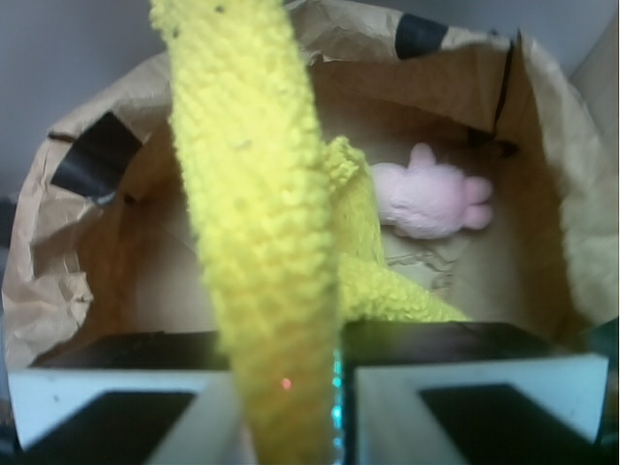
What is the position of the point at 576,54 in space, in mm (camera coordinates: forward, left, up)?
(181, -182, 118)

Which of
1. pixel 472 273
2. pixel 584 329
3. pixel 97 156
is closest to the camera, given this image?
pixel 584 329

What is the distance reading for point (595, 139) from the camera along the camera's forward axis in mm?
92

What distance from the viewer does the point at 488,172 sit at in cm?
18.3

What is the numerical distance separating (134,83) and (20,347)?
0.115 meters

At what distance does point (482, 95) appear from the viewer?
0.129 metres

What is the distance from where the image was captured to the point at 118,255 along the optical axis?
19.9 centimetres

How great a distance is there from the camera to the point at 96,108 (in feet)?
0.424

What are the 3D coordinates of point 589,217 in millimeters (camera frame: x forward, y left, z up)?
(94, -95, 6)

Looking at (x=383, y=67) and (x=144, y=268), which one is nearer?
(x=383, y=67)

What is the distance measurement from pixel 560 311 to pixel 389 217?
102 mm

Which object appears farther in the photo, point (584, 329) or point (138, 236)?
point (138, 236)

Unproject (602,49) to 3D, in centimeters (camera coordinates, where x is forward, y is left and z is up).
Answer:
(16.7, -19.0, 11.6)

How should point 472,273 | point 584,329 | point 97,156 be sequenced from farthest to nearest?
point 472,273
point 97,156
point 584,329

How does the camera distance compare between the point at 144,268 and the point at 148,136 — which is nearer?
the point at 148,136

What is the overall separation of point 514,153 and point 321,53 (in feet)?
0.383

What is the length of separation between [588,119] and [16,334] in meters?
0.211

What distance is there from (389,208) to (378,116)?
0.062 m

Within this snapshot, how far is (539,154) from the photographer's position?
109 mm

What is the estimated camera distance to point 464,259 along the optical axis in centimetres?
18.7

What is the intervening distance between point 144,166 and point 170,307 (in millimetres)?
89

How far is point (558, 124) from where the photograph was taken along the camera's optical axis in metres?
0.097

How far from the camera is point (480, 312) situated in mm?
181
